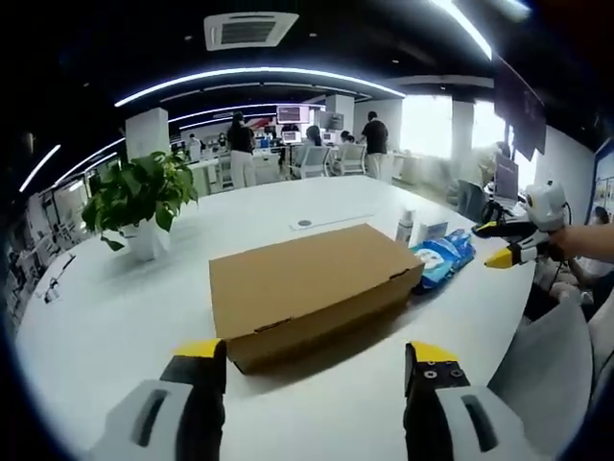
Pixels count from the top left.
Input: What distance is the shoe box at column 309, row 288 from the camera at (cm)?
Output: ~24.1 centimeters.
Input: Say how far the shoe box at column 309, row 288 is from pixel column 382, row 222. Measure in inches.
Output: ~18.1 inches.
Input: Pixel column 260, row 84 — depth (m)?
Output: ~3.495 meters.
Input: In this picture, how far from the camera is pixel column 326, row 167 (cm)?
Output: ~300.9 centimeters.
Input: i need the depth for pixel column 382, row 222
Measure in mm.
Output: ~621 millimeters.
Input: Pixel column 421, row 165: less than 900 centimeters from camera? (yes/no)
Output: Yes.
